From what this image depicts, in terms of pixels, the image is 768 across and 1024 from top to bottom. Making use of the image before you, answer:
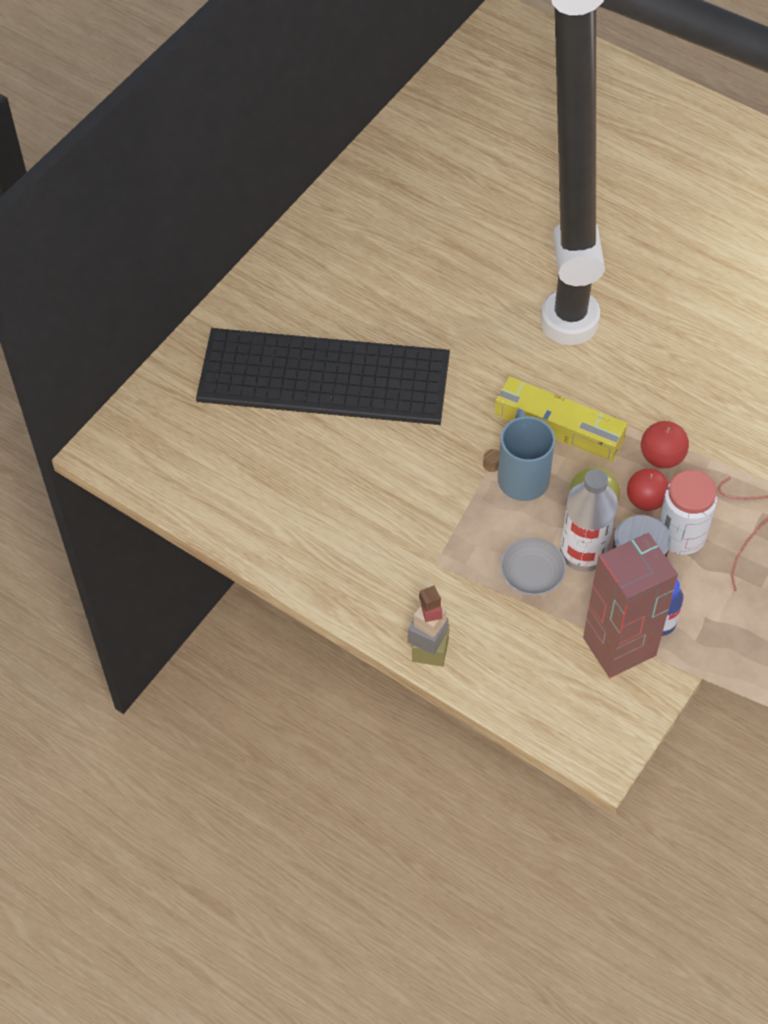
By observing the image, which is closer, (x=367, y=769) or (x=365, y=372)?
(x=365, y=372)

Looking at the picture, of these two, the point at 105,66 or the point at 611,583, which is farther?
the point at 105,66

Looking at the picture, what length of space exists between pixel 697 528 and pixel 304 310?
697 mm

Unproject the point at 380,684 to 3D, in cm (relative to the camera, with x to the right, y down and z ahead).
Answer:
(-0.6, 31.7, 327.1)

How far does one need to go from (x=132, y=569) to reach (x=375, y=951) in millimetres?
764

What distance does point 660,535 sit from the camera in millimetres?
2341

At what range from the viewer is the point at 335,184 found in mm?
2817

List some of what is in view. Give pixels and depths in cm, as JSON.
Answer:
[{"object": "cube", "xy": [430, 598], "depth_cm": 224.2}, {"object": "box", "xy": [563, 418], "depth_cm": 252.5}]

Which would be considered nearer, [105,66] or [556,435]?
[556,435]

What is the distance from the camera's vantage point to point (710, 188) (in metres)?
2.81

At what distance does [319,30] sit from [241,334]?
45.5cm

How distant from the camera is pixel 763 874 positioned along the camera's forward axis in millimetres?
3073

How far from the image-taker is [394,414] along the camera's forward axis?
2565mm

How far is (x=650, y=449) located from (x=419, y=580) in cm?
37.5

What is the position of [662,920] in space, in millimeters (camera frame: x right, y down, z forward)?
(474, 696, 3031)

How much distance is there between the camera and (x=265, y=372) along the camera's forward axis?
2.60 m

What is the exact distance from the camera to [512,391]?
2551mm

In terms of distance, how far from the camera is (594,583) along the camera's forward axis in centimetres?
225.4
